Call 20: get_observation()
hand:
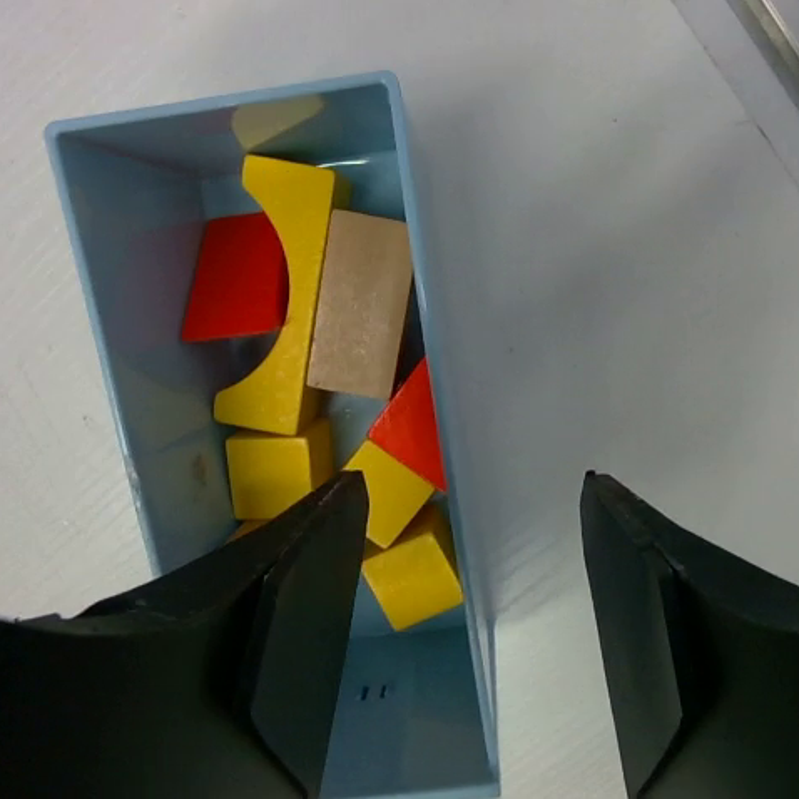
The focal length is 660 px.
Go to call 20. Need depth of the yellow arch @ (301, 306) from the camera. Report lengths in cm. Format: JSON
{"value_cm": 18}
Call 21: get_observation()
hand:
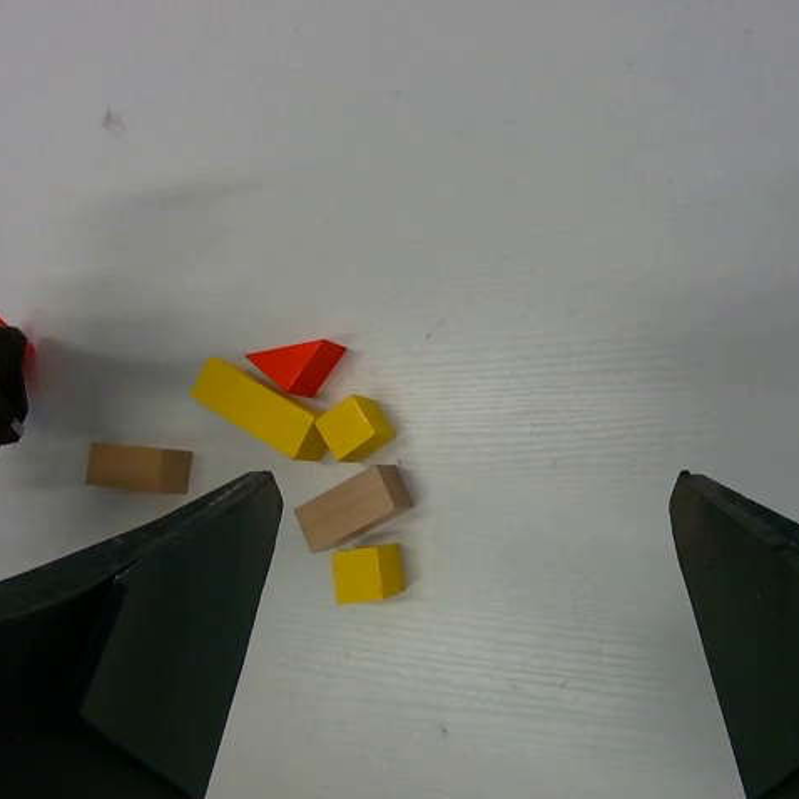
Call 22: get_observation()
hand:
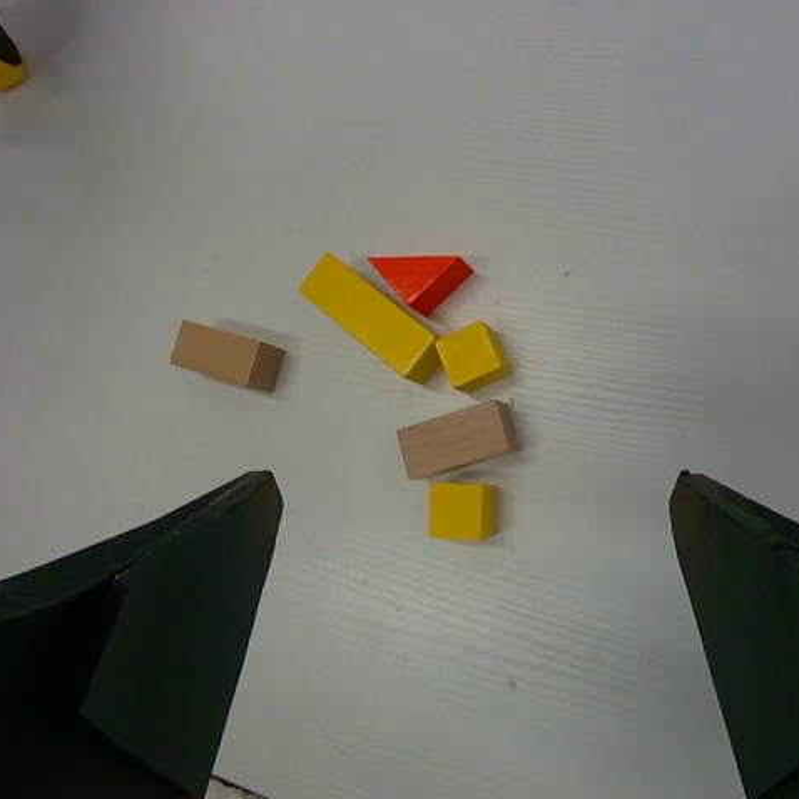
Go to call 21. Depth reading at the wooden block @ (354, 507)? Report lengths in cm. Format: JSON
{"value_cm": 32}
